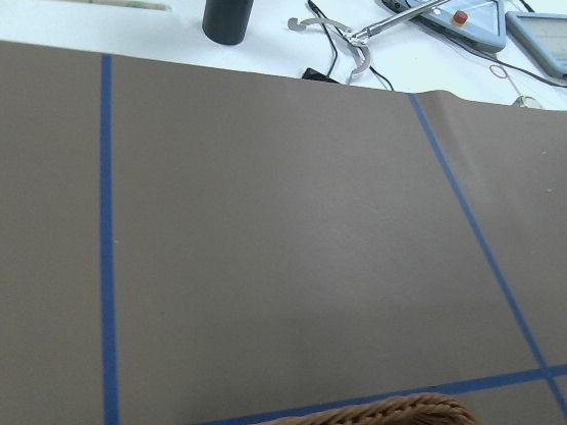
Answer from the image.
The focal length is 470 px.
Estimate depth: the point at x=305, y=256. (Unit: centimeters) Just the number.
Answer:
46
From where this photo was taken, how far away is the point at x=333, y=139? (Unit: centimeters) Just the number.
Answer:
57
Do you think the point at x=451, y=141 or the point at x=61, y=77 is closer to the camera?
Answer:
point at x=61, y=77
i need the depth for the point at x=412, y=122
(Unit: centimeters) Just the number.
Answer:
63
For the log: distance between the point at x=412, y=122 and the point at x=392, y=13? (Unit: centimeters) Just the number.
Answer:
48
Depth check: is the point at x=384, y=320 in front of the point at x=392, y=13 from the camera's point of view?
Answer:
Yes.
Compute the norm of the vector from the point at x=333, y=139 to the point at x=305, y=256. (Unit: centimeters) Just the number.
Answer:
17
